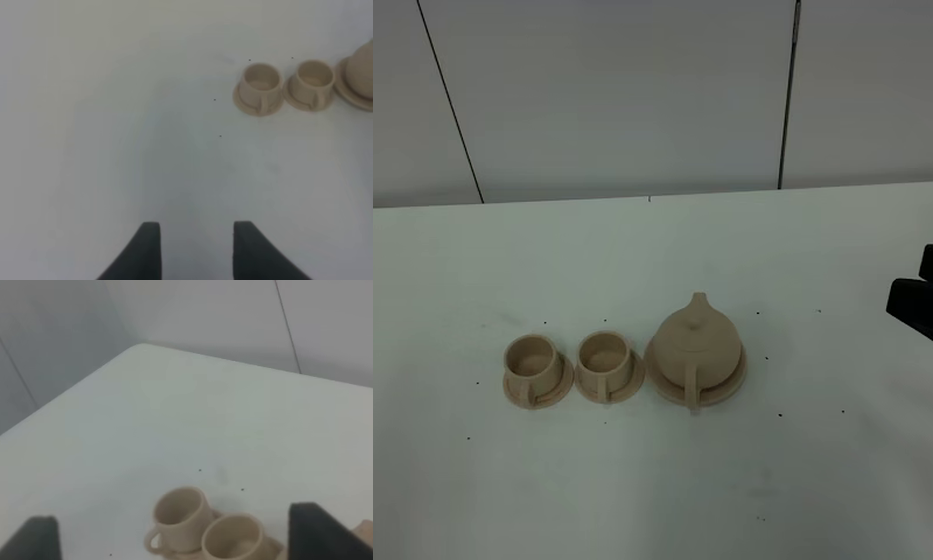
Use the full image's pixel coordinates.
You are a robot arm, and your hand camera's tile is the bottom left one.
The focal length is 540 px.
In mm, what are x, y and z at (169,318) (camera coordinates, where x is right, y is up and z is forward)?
(-30, 186, 986)

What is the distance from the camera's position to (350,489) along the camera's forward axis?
21.15 inches

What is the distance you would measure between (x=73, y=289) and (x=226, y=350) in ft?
1.401

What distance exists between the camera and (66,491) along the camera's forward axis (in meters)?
0.717

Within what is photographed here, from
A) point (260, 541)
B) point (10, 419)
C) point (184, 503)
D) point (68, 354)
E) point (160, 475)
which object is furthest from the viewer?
point (10, 419)

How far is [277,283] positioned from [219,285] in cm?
11.8

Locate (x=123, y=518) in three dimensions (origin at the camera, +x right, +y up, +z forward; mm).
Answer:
(-72, -113, 622)

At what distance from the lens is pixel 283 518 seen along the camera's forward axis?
0.535m

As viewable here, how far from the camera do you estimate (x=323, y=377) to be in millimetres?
778

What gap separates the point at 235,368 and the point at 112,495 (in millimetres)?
292

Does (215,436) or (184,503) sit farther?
(215,436)

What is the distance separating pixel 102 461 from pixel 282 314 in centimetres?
32.7

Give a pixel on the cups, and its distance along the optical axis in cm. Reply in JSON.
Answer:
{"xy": [181, 510], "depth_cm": 54.5}

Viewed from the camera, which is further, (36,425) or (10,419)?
(10,419)

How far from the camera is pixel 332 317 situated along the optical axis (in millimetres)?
702

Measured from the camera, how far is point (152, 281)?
3.135 ft

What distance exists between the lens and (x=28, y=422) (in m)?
0.950

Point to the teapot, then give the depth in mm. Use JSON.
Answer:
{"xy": [368, 531], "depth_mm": 112}

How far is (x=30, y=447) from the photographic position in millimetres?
869
